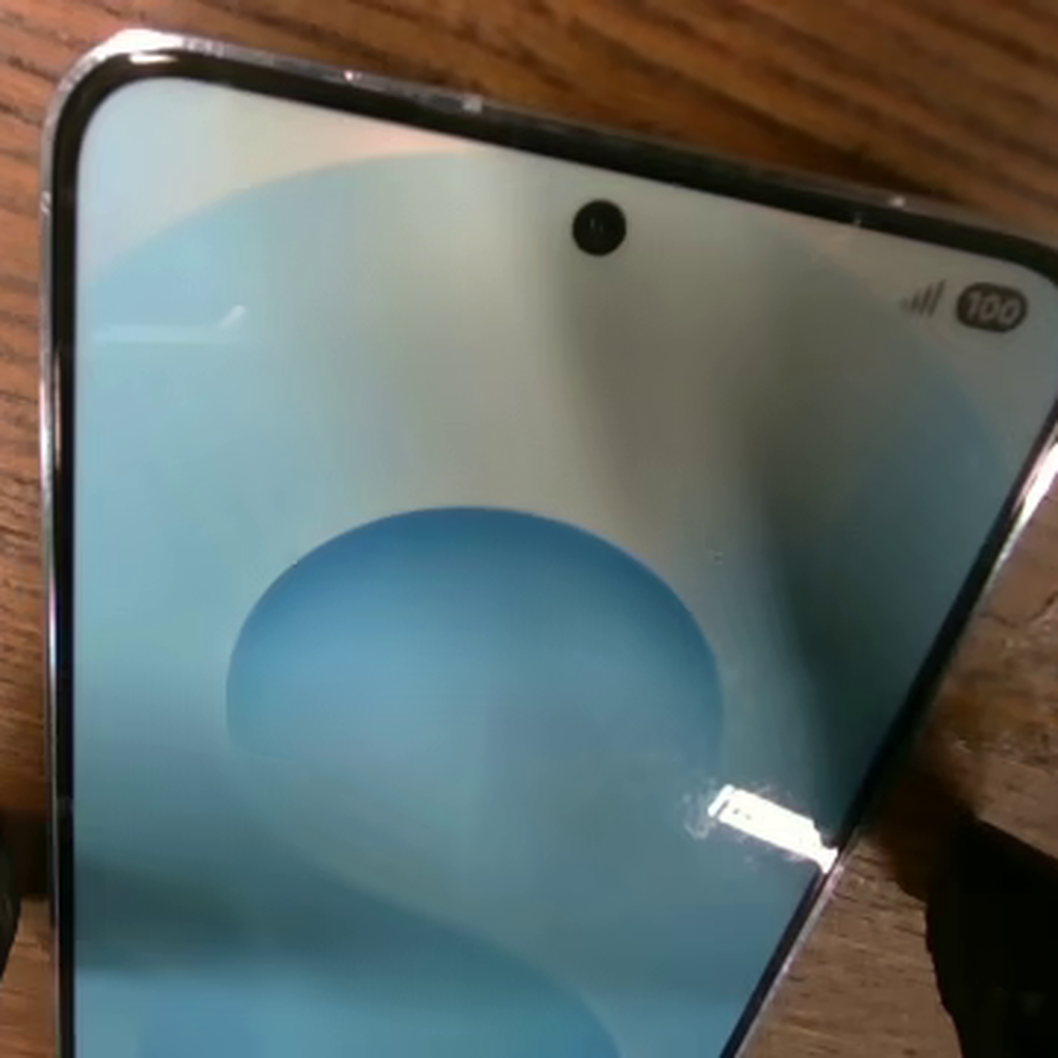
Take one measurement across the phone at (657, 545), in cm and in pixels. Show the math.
Real size ≈ 8.0 cm
Edge pixels: (48, 545), (1006, 545)
Size in the image = 1006 - 48 = 958 px
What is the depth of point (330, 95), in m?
0.06
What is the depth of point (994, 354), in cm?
7.1
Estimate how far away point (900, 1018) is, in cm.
10.9
